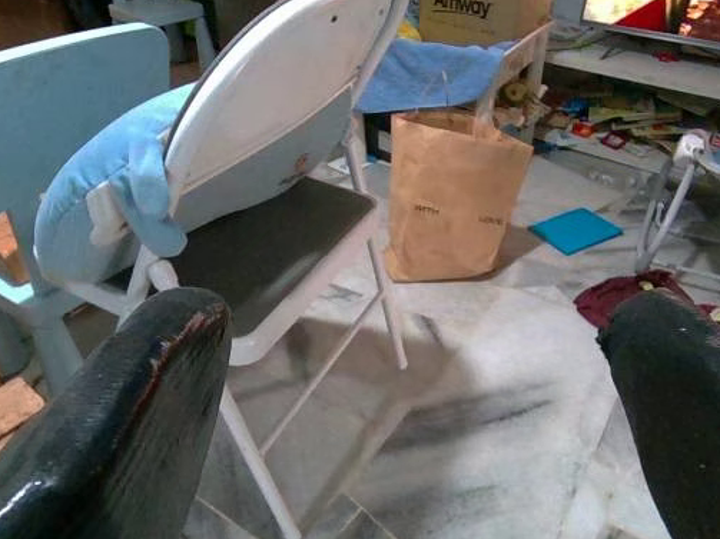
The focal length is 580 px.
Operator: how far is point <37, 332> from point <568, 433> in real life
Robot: 88.6 cm.
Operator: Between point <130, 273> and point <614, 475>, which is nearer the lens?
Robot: Point <130, 273>.
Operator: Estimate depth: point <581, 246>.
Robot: 141.0 cm.
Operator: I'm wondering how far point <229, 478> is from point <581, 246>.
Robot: 97.8 cm.
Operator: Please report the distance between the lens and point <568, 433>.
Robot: 99.2 cm.
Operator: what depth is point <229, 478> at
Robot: 93.7 cm.
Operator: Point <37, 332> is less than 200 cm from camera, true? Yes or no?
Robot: Yes.
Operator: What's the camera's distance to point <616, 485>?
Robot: 91.8 cm.
